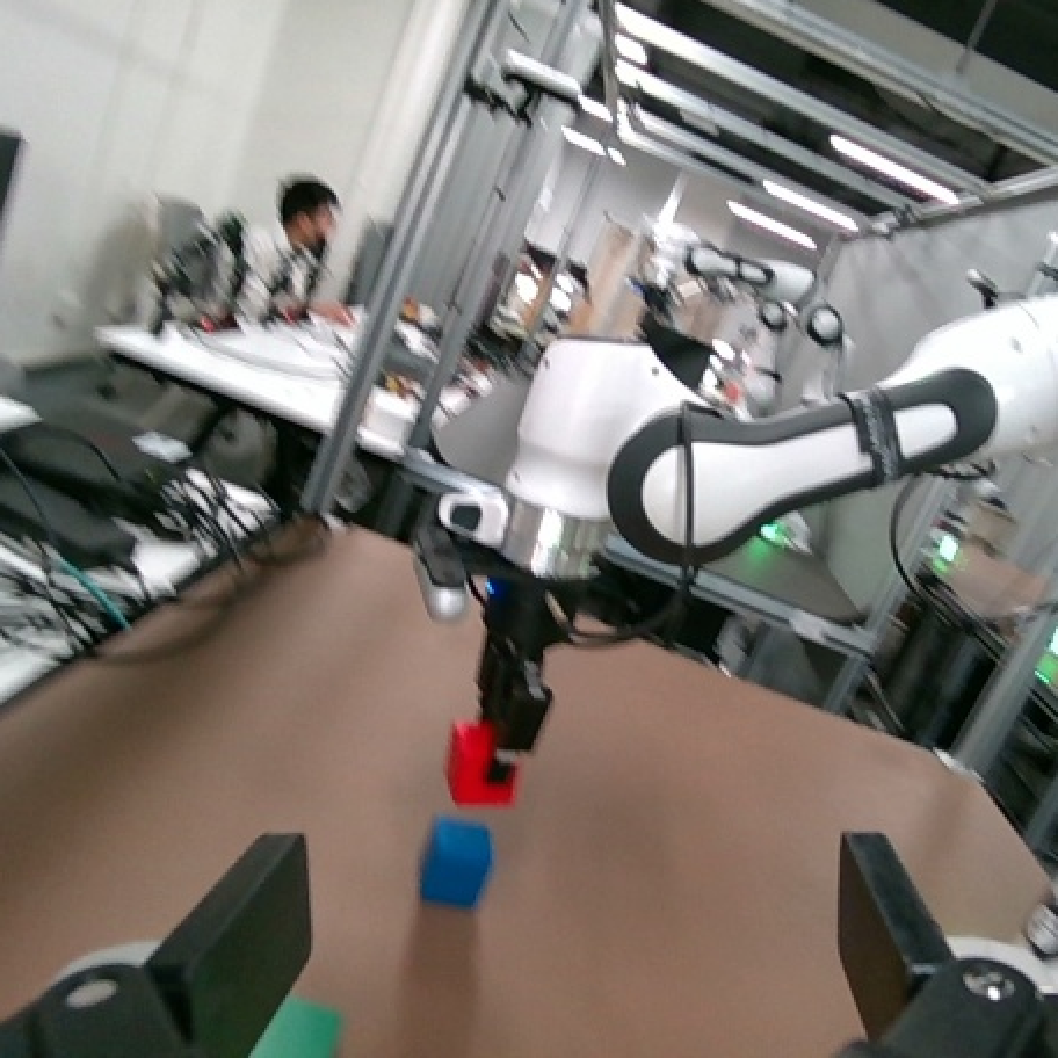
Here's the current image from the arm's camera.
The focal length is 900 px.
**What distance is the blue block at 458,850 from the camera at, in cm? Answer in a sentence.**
The depth of the blue block at 458,850 is 74.7 cm.

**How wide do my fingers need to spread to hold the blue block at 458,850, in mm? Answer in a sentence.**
The span of the blue block at 458,850 from edge to edge is 56 mm.

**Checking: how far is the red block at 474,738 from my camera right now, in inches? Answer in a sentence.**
The estimated depth of the red block at 474,738 from the camera is 28.4 in.

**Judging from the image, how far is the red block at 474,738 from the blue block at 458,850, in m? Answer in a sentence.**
The 3D distance between the red block at 474,738 and the blue block at 458,850 comes to 0.105 m.

